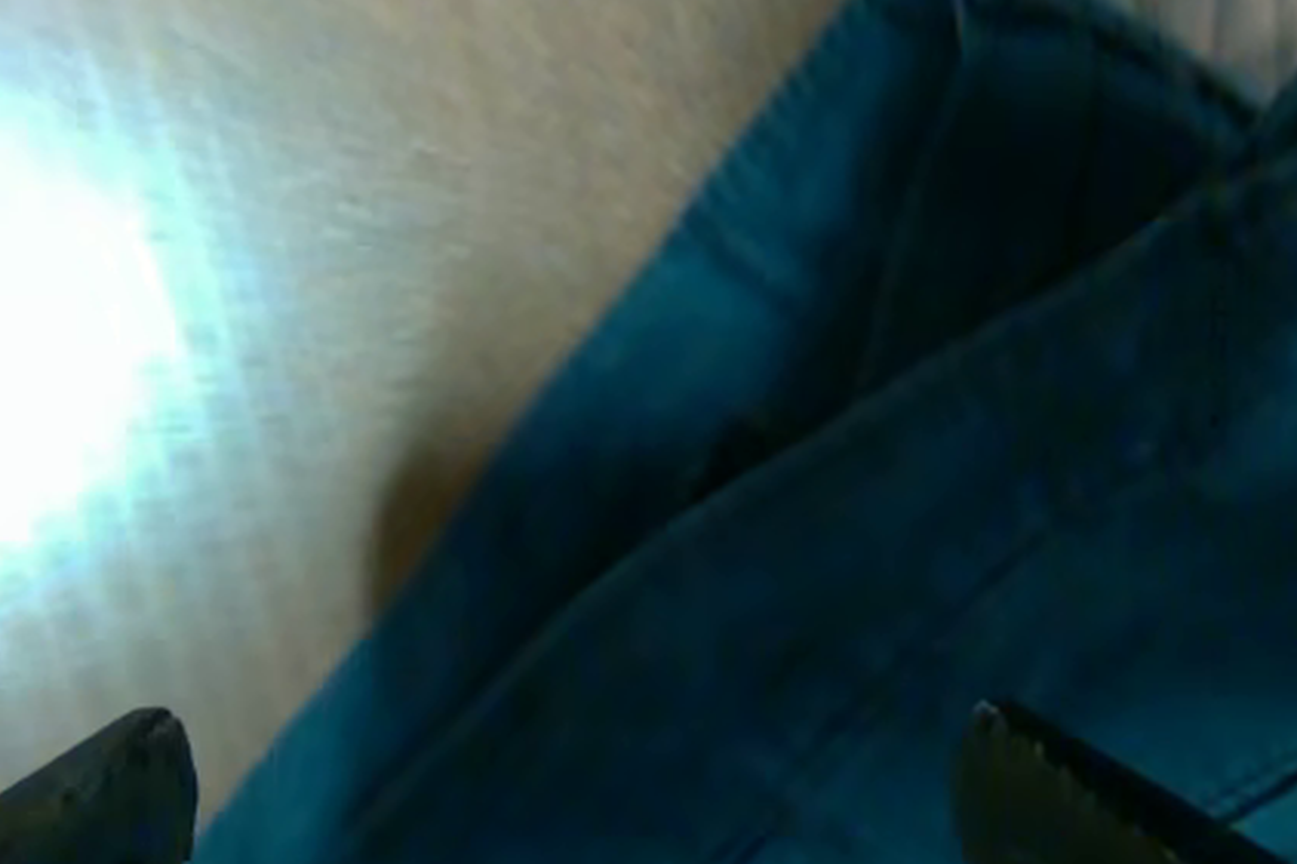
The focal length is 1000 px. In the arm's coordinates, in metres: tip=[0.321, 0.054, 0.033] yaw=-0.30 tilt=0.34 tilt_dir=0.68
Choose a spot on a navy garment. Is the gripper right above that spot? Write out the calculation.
Navy garment: at (1043, 419)
Going straight down, the gripper lands at: (506, 589)
Gap right in the picture ≈ 0.080 m
Gap up in the picture ≈ 0.023 m
Picture right, in the arm's axes = (cos(yaw), sin(yaw)) = (cos(-0.30), sin(-0.30)) = (0.955, -0.296)
Picture up, in the arm's axes = (-sin(yaw), cos(yaw)) = (0.296, 0.955)
Move = gap right × picture right + gap up × picture up = 0.080 × (0.955, -0.296) + 0.023 × (0.296, 0.955) = (0.083, -0.002) m
Goal = tip + move = (0.321, 0.054) + (0.083, -0.002) = (0.404, 0.052) m
Length of the move = √(0.083² + (-0.002)²) = 0.083 m
Lined up (within 0.02 m)? 0.083 ≥ 0.02, so no
